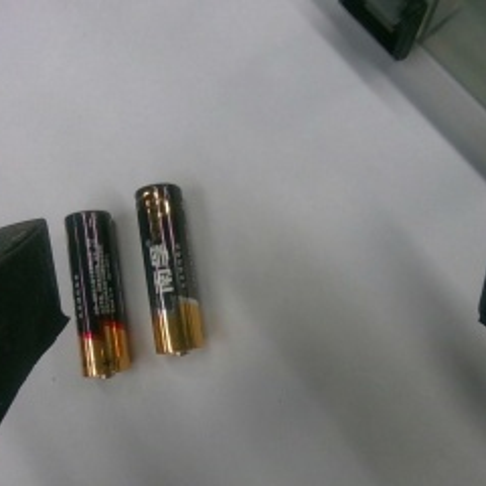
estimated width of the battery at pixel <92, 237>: 1.4 cm
